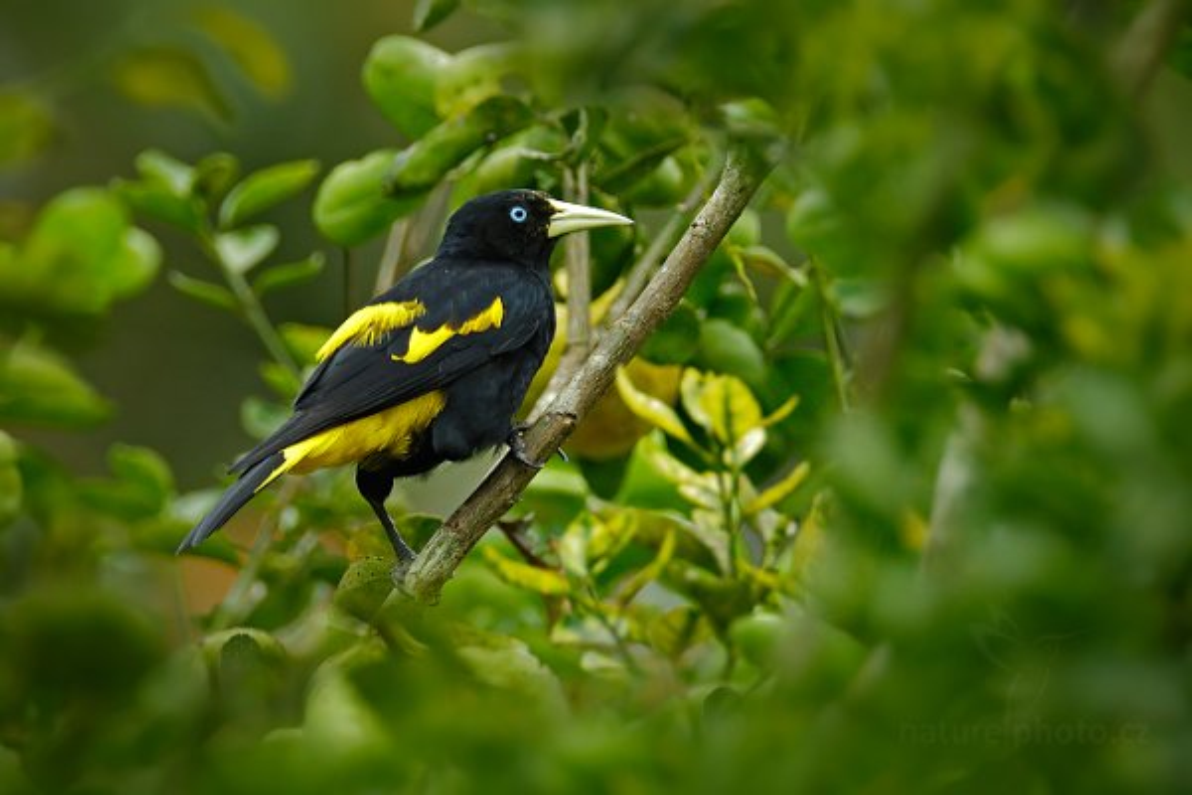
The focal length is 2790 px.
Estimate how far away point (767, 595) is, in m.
1.029
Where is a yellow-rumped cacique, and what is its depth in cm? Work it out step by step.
Location: (426, 358)
Opposite edges: (179, 549), (593, 207)
Apparent size = sqrt((593 - 179)**2 + (549 - 207)**2) = 537 px
True size ~ 26.0 cm
Distance from the camera = focal length * true size / apparent size = 2790 * 26.0 / 537 = 135.1 cm
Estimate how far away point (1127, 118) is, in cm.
67.2
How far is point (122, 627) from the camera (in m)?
0.678
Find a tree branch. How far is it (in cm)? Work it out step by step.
Location: (589, 376)
Opposite edges: (414, 595), (775, 154)
Apparent size = sqrt((775 - 414)**2 + (595 - 154)**2) = 570 px
True size ~ 21.7 cm
Distance from the camera = focal length * true size / apparent size = 2790 * 21.7 / 570 = 106.2 cm
